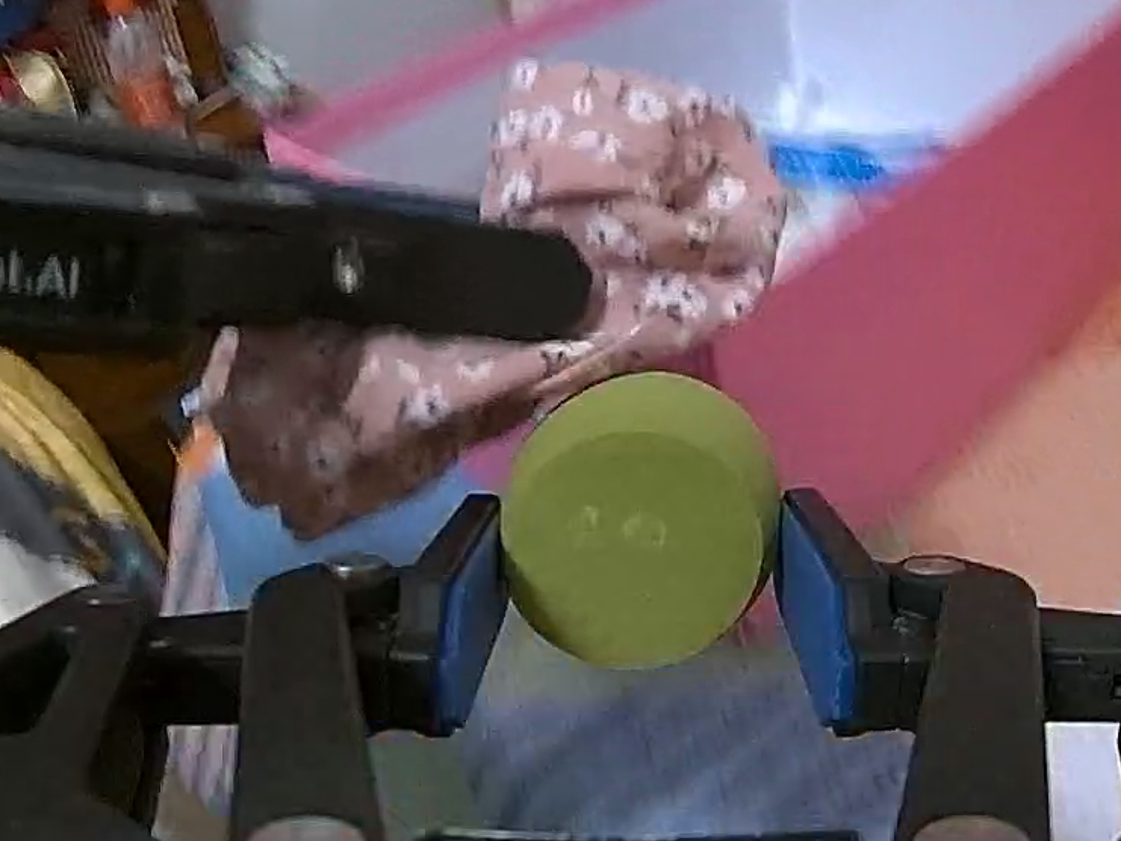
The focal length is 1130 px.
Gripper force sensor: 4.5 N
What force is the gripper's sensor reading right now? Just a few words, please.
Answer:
4.5 N
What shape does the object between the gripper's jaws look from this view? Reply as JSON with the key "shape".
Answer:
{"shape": "round"}
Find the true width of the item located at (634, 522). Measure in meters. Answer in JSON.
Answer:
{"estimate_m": 0.034}
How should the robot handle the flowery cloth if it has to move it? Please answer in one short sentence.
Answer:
Pinch a fold of the fabric gently and lift it slowly so it doesn't snag.
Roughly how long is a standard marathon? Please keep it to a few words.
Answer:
About 42.2 kilometres
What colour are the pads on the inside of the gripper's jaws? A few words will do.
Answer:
Blue
